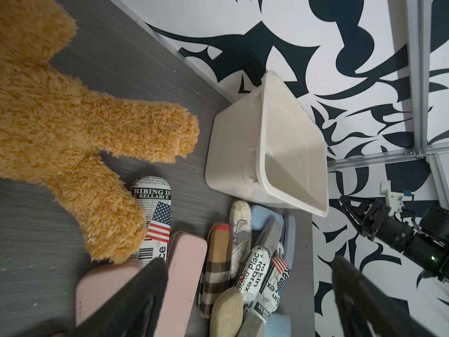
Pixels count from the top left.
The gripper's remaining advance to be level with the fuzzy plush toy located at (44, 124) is 10.9 centimeters.
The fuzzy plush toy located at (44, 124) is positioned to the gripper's left.
